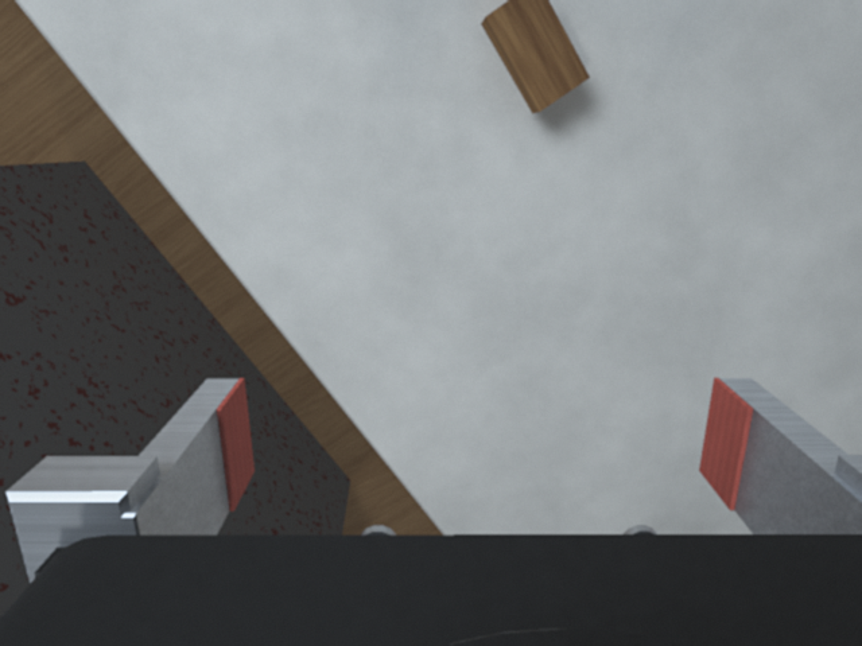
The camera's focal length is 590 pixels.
**What's the spacing between the jaw tips and the block?**
It measures 19.2 cm.

**State the up/down offset of pixel (826, 193) from the gripper's pointing line in the gripper's frame.**
Approximately 3.1 cm up.

**If the jaws kept going straight ahead, would they pass within 3.6 cm of pixel (400, 380)?**
No

**Would a 7.9 cm advance of the TCP along its approach vector fall short of pixel (400, 380)?**
Yes

**Can you confirm the jaws are lined up with pixel (449, 326) to within 5 cm?**
Yes

**If you want to line up with pixel (826, 193), is it a left or a right move?**
That's right.

**Tool tip moves 10 cm along its heading. Still short of pixel (449, 326) afterwards?**
Yes

